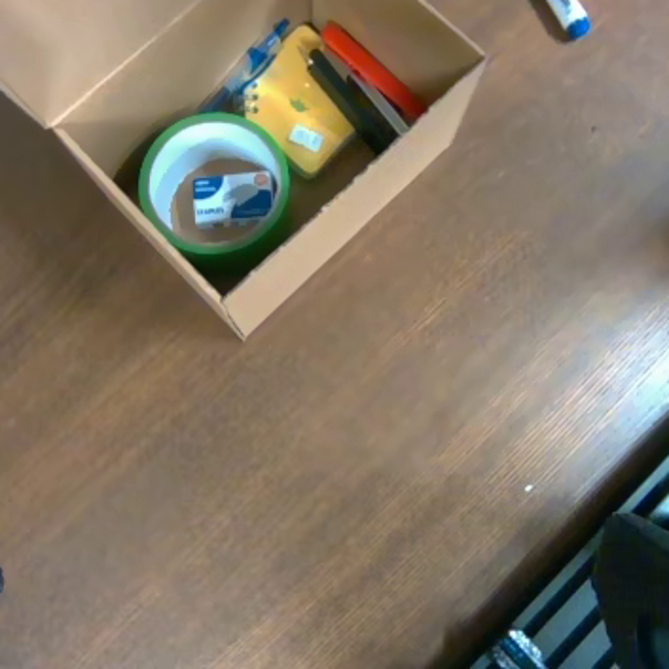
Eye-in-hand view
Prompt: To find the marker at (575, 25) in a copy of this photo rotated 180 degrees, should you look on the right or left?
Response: left

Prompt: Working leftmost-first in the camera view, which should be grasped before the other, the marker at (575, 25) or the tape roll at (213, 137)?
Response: the tape roll

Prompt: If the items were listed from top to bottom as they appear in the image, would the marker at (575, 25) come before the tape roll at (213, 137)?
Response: yes

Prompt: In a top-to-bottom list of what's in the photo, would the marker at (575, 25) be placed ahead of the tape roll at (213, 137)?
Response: yes

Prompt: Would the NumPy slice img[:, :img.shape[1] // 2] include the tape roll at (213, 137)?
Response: yes

